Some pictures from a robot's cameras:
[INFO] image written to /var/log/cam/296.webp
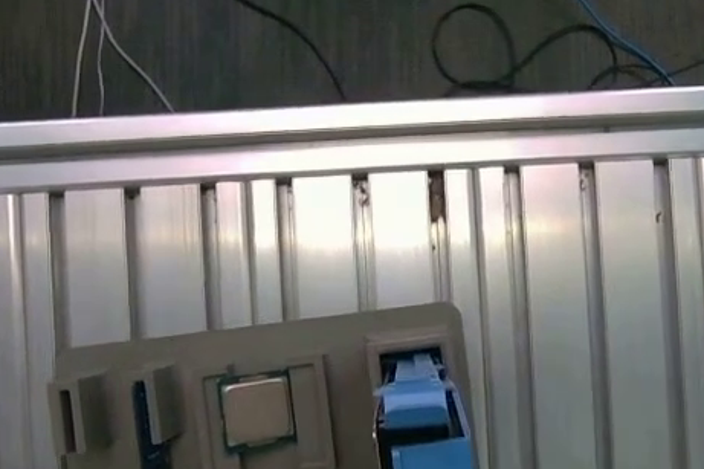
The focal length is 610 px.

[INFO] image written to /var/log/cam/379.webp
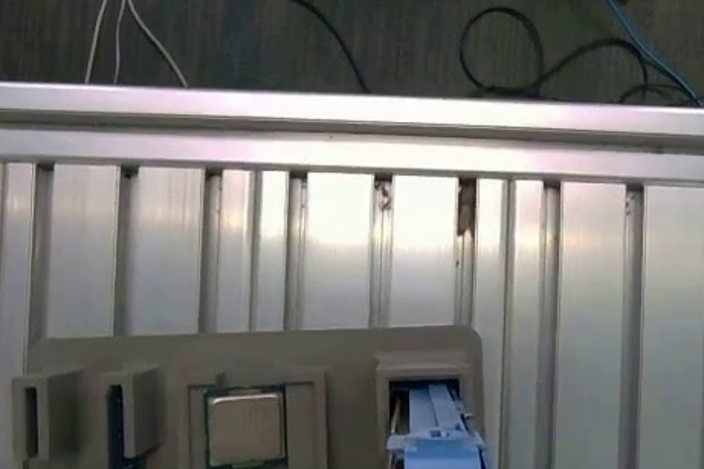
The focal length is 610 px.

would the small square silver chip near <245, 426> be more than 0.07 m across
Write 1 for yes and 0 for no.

0

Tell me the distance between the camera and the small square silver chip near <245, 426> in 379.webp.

The z-distance from the camera to the small square silver chip near <245, 426> in 379.webp is 0.265 m.

